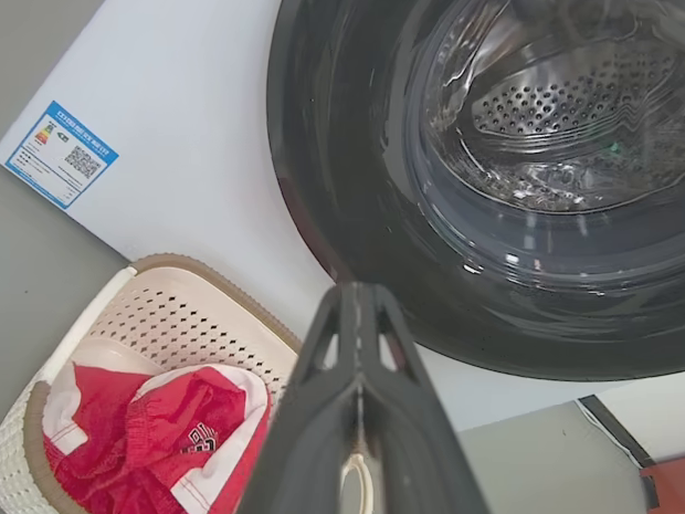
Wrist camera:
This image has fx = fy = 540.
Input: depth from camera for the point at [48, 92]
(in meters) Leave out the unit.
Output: 0.446
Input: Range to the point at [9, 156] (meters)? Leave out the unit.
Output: 0.505
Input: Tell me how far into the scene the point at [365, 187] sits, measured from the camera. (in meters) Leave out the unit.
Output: 0.421
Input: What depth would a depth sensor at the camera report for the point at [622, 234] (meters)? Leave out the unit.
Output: 0.463
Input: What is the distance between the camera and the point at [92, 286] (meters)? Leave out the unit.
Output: 0.551
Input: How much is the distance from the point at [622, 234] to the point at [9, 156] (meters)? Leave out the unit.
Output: 0.561
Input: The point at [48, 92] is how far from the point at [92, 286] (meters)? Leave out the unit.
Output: 0.196
